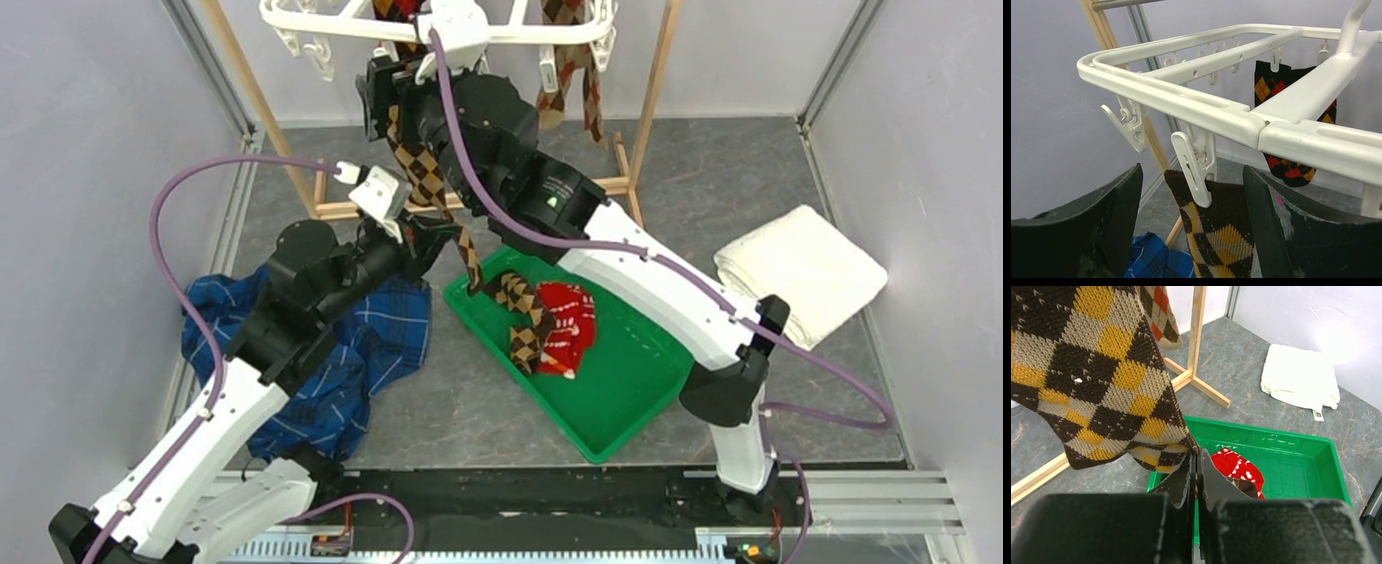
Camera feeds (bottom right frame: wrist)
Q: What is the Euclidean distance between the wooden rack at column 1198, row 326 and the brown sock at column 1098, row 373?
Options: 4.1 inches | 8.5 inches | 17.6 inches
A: 17.6 inches
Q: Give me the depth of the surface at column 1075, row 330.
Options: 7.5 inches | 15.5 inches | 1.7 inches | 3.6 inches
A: 3.6 inches
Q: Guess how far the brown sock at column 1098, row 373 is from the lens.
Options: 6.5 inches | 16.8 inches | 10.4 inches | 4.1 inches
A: 4.1 inches
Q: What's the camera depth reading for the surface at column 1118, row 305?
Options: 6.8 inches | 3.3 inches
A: 3.3 inches
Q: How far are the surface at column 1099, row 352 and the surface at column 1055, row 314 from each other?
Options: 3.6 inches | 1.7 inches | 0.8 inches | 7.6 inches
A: 0.8 inches
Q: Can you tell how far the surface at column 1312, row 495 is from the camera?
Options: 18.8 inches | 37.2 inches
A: 18.8 inches
